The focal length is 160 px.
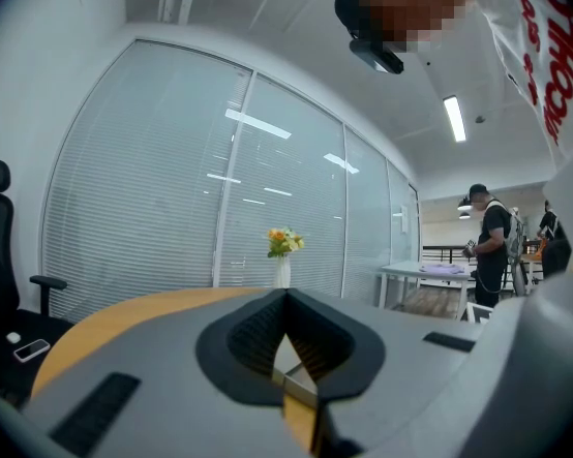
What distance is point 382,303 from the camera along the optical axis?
5.396 feet

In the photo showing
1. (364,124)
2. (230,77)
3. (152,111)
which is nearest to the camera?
(152,111)

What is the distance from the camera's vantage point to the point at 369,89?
1.791 m

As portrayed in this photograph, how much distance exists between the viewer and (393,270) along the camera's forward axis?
5.110ft

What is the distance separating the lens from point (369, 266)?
158.8 cm

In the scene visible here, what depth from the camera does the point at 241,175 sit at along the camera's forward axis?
875mm

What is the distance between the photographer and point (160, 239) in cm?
66.1

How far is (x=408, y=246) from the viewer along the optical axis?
235.3cm

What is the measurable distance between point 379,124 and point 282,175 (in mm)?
2230

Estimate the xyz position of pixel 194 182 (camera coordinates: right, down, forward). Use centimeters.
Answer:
(-49.7, -24.6, 74.8)

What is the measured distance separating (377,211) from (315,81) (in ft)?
5.441

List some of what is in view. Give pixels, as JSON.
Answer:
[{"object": "person", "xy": [490, 251]}]

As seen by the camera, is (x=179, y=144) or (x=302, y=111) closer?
(x=179, y=144)

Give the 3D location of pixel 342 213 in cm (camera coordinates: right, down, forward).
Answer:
(50.3, -13.4, 134.1)

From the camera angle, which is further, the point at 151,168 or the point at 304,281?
the point at 304,281

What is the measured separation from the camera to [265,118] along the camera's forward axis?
953 millimetres

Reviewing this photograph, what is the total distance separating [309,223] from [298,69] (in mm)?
1600

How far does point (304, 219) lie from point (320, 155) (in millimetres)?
585
